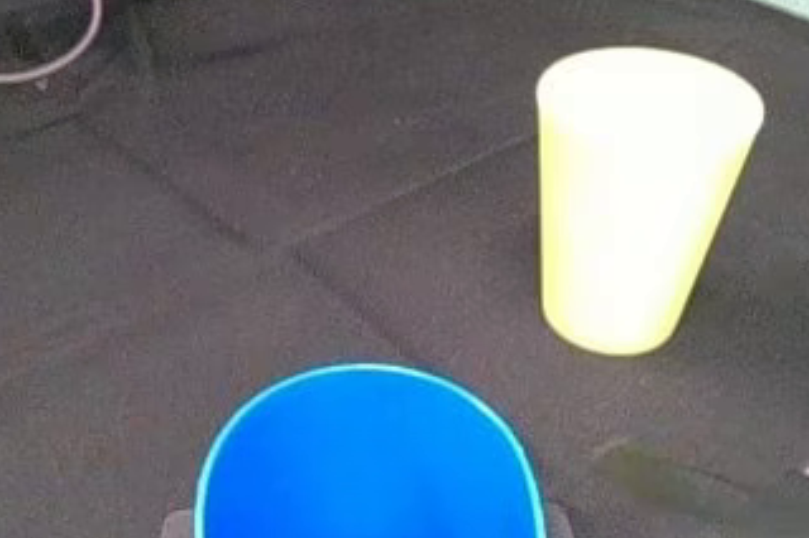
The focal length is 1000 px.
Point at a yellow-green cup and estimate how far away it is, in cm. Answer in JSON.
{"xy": [663, 178], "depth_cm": 26.9}
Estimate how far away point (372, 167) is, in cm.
41.7
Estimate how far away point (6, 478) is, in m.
0.29
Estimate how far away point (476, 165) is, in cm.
41.7
